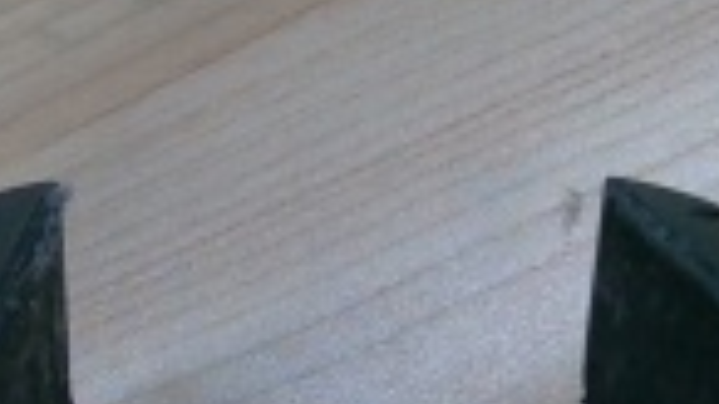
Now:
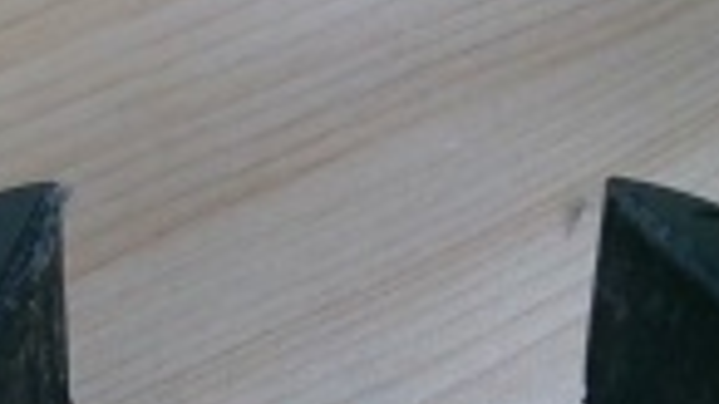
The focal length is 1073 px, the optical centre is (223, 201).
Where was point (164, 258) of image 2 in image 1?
[363, 15]
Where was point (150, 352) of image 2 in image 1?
[351, 129]
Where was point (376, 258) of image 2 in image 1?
[635, 11]
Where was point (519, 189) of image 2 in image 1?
out of view
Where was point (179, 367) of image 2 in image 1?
[389, 147]
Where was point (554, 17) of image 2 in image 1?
out of view
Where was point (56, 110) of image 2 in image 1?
out of view
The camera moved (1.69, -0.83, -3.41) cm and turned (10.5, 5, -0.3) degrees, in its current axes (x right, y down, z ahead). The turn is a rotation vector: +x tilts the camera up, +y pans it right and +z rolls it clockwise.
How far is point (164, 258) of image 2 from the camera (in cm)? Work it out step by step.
In image 1: (363, 15)
Lens distortion: small
Corrected for the turn = (363, 15) rotated by (-10.5, -5, 0.3) degrees = (267, 215)
Parallax in x = 267 - 164 = 103 px
Pixels from centre = 267 - 223 = 44 px
Depth = (focal length · move right - pixels from centre · move ahead) / parallax = (1073 · 1.69 - 44 · (-3.41)) / 103 = (1813.37 - (-150.04)) / 103 = 1963.41 / 103 = 19.1 cm
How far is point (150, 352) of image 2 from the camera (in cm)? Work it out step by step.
In image 1: (351, 129)
Lens distortion: small
Corrected for the turn = (351, 129) rotated by (-10.5, -5, 0.3) degrees = (257, 327)
Parallax in x = 257 - 150 = 107 px
Pixels from centre = 257 - 223 = 34 px
Depth = (focal length · move right - pixels from centre · move ahead) / parallax = (1073 · 1.69 - 34 · (-3.41)) / 107 = (1813.37 - (-115.94)) / 107 = 1929.31 / 107 = 18.0 cm
